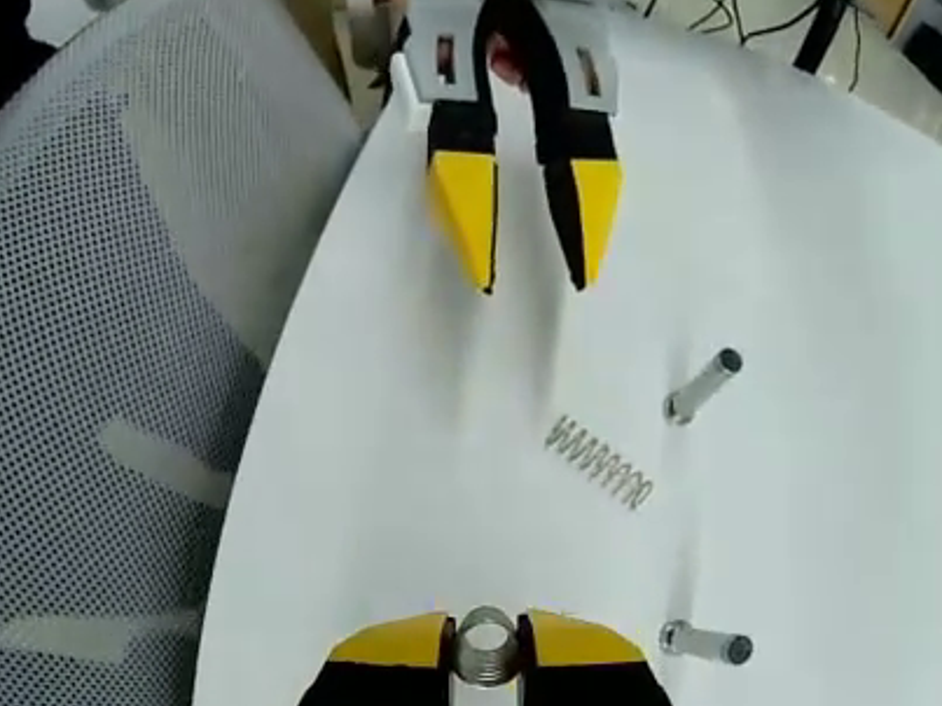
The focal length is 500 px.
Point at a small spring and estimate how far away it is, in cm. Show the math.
Pixel: (606, 468)
Endpoints: (551, 427), (646, 496)
Span in pixels = √((646 − 551)² + (496 − 427)²) = 117 px
Real span ≈ 5.4 cm
Depth = focal length × real span / span in pixels = 500 × 5.4 / 117 = 23.1 cm
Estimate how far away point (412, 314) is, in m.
0.246
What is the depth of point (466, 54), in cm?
14.9
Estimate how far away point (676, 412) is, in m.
0.222
